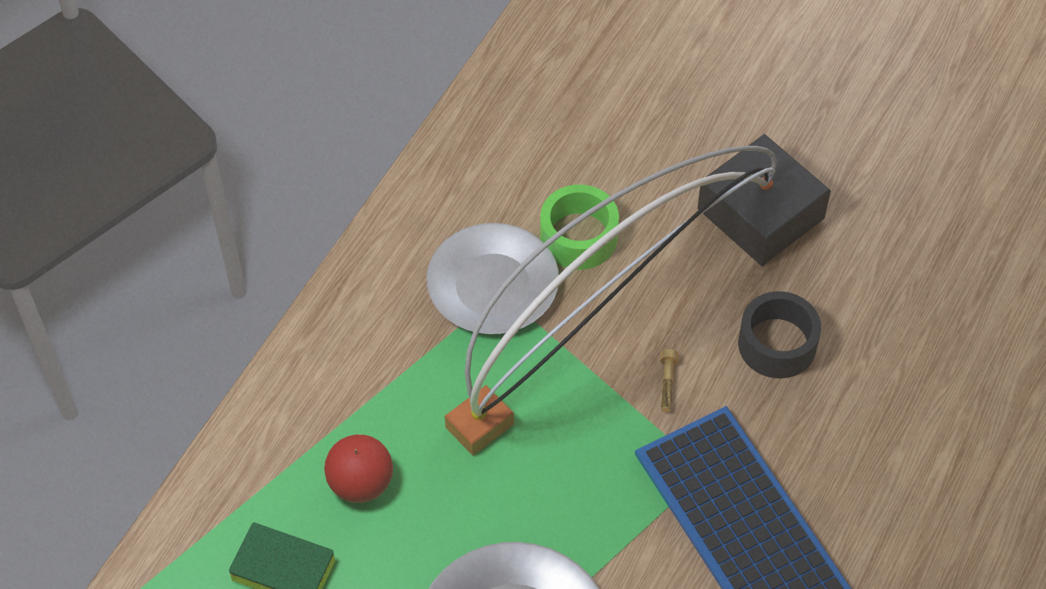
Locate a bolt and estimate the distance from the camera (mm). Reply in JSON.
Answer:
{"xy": [669, 364], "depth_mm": 2419}

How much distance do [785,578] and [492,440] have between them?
392 millimetres

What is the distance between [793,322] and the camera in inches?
97.14

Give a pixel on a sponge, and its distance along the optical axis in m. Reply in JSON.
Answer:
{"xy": [280, 560], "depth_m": 2.265}

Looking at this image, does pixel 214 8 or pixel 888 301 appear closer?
pixel 888 301

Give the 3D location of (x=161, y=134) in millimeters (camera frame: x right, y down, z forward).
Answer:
(-601, -266, 3230)

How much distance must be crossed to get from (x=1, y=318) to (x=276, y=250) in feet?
1.70

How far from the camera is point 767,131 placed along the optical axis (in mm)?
2635

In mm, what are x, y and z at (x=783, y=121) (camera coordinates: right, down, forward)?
(354, -235, 2644)

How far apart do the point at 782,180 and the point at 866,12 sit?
380mm

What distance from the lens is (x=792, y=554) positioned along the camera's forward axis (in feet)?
7.47

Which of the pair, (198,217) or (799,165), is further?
(198,217)

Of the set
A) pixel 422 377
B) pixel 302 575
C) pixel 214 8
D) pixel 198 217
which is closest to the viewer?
pixel 302 575

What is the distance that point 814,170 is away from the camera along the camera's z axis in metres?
2.60

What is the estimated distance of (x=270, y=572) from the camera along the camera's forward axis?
2.26 metres

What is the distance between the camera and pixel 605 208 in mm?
2517

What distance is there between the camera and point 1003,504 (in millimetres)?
2334

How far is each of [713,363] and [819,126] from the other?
407 millimetres

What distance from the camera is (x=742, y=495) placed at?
7.612 feet
